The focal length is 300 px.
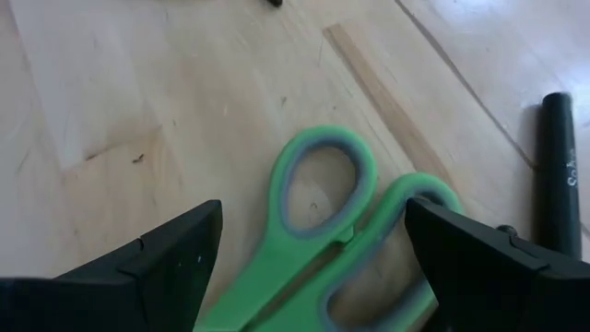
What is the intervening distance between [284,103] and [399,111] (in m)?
0.051

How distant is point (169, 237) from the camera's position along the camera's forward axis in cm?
7.5

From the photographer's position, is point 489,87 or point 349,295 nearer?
point 349,295

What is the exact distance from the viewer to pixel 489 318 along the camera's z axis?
0.075 m

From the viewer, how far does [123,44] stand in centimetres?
14.4

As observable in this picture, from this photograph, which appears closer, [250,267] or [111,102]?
[250,267]

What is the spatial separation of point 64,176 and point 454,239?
14.7 centimetres

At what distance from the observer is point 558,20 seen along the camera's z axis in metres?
0.148

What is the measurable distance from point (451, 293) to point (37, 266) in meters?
0.145

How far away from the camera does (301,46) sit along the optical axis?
14.3 centimetres

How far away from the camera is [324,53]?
14.2 cm

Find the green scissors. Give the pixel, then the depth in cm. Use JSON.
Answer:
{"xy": [272, 254], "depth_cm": 10.4}

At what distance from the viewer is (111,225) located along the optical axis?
11.6 cm

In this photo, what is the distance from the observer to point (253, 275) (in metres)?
0.101

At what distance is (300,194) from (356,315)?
0.158 ft

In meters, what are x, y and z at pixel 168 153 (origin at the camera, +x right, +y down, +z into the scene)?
(-0.053, -0.004, 0.126)

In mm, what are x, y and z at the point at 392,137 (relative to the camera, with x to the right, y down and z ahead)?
(42, -11, 128)
